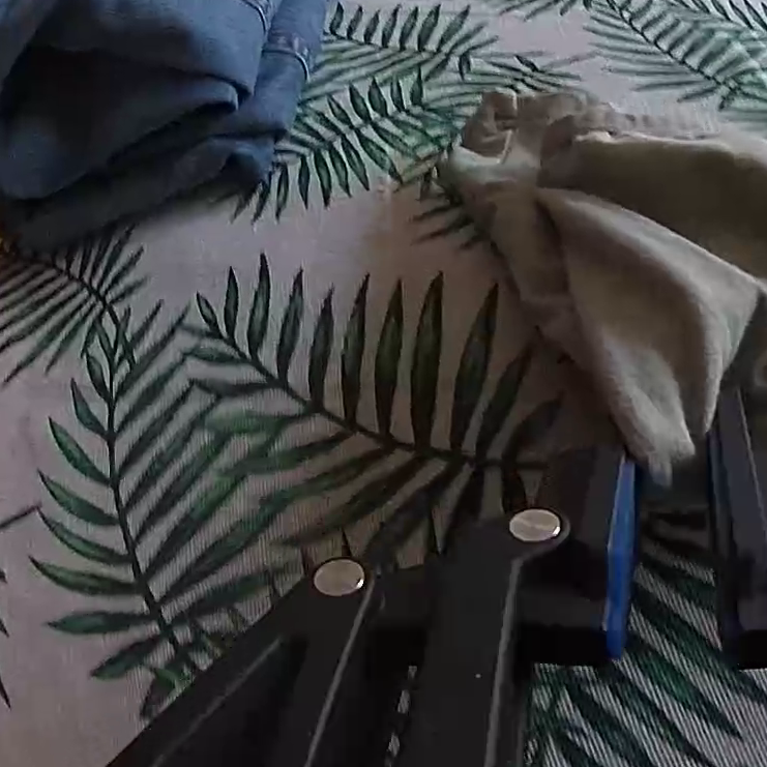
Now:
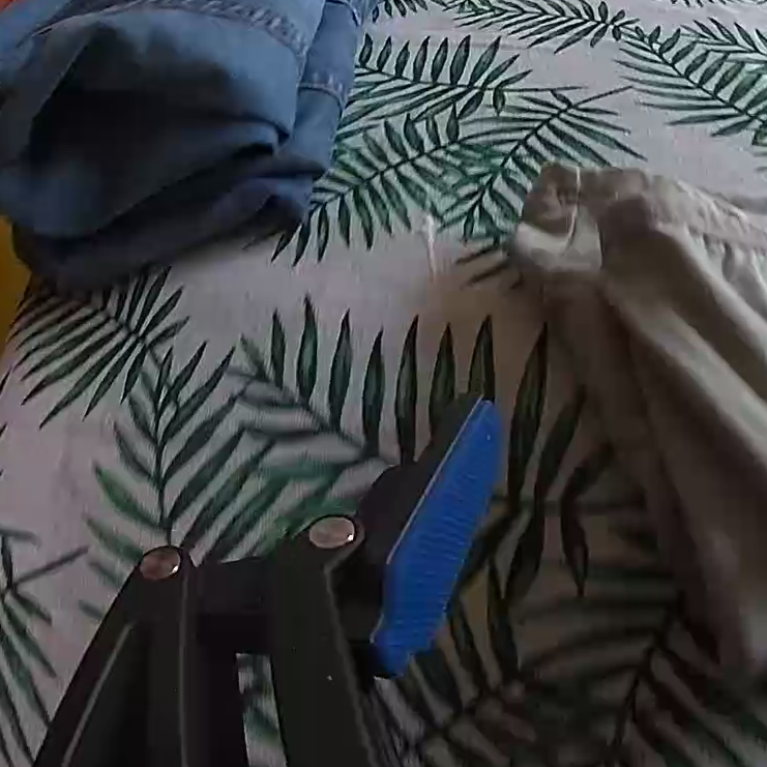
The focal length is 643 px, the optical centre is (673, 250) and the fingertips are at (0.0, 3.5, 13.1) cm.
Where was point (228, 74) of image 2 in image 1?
[190, 32]
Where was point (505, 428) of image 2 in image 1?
[450, 383]
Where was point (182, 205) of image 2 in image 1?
[145, 165]
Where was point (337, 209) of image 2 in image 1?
[298, 170]
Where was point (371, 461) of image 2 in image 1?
[314, 416]
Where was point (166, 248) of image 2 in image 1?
[129, 209]
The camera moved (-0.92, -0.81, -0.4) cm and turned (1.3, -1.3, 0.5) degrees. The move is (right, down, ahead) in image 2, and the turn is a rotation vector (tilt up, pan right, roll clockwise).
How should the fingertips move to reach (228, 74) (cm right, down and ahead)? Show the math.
Same point in image 1: (190, 32)
Lens distortion: too large to triangulate
Depth ~ 15.3 cm
Right of the camera ~ -13.3 cm
Down from the camera ~ -5.3 cm
From the fingertips = (right, down, depth) - fingertips = (-13.3, -5.3, 15.3) - (0.0, 3.5, 13.1) = (-13.3, -8.8, 2.2) cm
Would closing now pinch that exact spot? no
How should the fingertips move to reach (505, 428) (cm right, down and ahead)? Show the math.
Same point in image 1: (450, 383)
Lens distortion: too large to triangulate
Depth ~ 15.6 cm
Right of the camera ~ -4.3 cm
Down from the camera ~ 4.5 cm
From the fingertips = (right, down, depth) - fingertips = (-4.3, 4.5, 15.6) - (0.0, 3.5, 13.1) = (-4.3, 1.0, 2.5) cm
Would closing now pinch that exact spot? no
